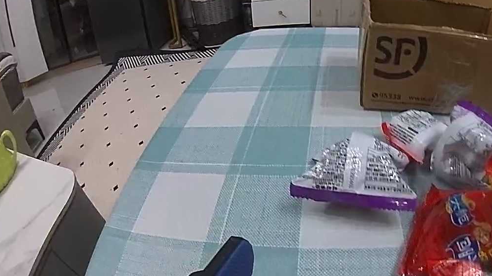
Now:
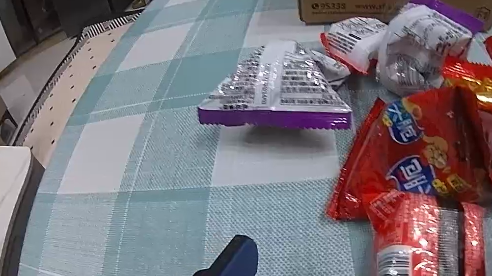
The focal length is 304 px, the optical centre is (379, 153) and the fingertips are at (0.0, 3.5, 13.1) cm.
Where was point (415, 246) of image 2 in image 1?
out of view
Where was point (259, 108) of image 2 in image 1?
[346, 191]
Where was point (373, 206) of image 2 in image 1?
[435, 269]
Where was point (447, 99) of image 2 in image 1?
out of view
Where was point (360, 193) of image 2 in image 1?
[425, 260]
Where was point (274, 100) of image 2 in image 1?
[359, 186]
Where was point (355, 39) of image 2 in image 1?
[413, 133]
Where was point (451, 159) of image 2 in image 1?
out of view
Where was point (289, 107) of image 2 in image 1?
[371, 192]
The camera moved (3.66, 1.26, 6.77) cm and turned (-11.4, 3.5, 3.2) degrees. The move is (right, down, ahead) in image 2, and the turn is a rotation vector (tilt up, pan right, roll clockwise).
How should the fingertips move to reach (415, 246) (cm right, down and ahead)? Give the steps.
Match in image 1: out of view, so can't triangulate
Estimated depth ≈ 13.9 cm
Right of the camera ≈ 1.7 cm
Down from the camera ≈ 4.5 cm
Offset = (right, down, depth) − fingertips = (1.7, 4.5, 13.9) − (0.0, 3.5, 13.1) = (1.7, 1.0, 0.8) cm
Between the fingers? maybe
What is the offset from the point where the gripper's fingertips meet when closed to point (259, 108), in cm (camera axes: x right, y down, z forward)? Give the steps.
Match in image 1: (346, 191)
Lens distortion: too large to triangulate
Estimated depth ≈ 18.1 cm
Right of the camera ≈ -7.6 cm
Down from the camera ≈ -2.8 cm
Offset = (right, down, depth) − fingertips = (-7.6, -2.8, 18.1) − (0.0, 3.5, 13.1) = (-7.6, -6.3, 5.0) cm
Between the fingers? no
